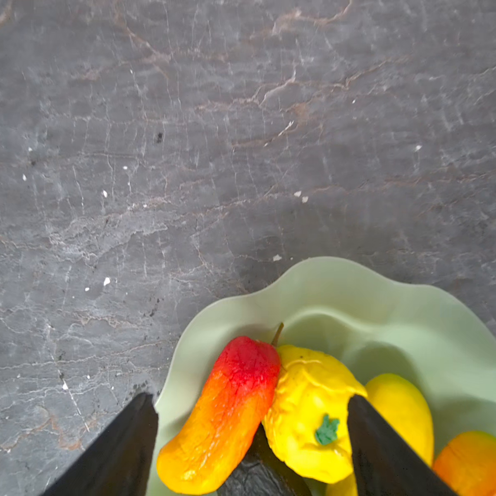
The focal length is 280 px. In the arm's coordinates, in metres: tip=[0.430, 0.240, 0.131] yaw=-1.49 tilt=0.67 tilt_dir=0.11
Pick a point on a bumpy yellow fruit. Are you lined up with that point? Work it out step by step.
Bumpy yellow fruit: at (305, 422)
Where the gripper would land if lowered vertically: (255, 369)
Offset right in the image ≈ 0.026 m
Offset up in the image ≈ -0.026 m
Image right, in the arm's axes = (cos(yaw), sin(yaw)) = (cos(-1.49), sin(-1.49)) = (0.081, -0.997)
Image up, in the arm's axes = (-sin(yaw), cos(yaw)) = (0.997, 0.081)
Move = offset right · image right + offset up · image up = 0.026 · (0.081, -0.997) + (-0.026) · (0.997, 0.081) = (-0.024, -0.028) m
Target = tip + move = (0.430, 0.240) + (-0.024, -0.028) = (0.406, 0.212) m
Length of the move = √((-0.024)² + (-0.028)²) = 0.037 m
Lined up (within 0.02 m)? 0.037 ≥ 0.02, so no
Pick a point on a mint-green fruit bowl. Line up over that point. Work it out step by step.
Mint-green fruit bowl: at (390, 326)
Where the gripper would land if lowered vertically: (255, 369)
Offset right in the image ≈ 0.088 m
Offset up in the image ≈ 0.018 m
Image right, in the arm's axes = (cos(yaw), sin(yaw)) = (cos(-1.49), sin(-1.49)) = (0.081, -0.997)
Image up, in the arm's axes = (-sin(yaw), cos(yaw)) = (0.997, 0.081)
Move = offset right · image right + offset up · image up = 0.088 · (0.081, -0.997) + 0.018 · (0.997, 0.081) = (0.025, -0.086) m
Target = tip + move = (0.430, 0.240) + (0.025, -0.086) = (0.455, 0.154) m
Length of the move = √(0.025² + (-0.086)²) = 0.090 m
Lined up to begin with (within 0.02 m)? 0.090 ≥ 0.02, so no
